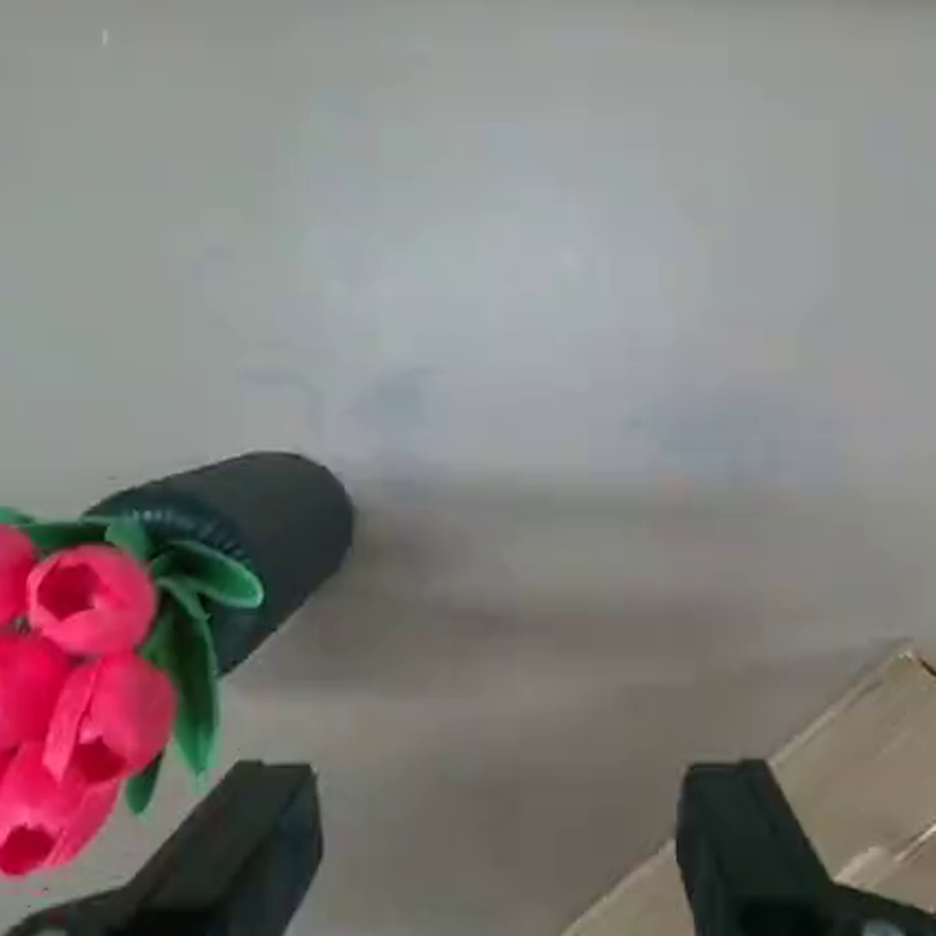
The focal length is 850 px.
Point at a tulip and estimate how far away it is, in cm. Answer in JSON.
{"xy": [90, 594], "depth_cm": 23.6}
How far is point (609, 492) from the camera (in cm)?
56.2
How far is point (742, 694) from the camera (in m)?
0.587
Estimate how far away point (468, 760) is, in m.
0.591
